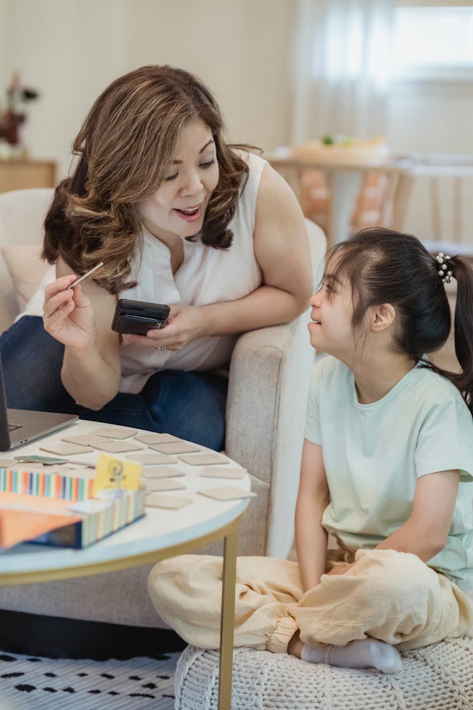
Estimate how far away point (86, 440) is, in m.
2.73
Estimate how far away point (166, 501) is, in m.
2.49
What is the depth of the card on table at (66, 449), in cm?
268.4
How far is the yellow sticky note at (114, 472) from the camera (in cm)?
243.8
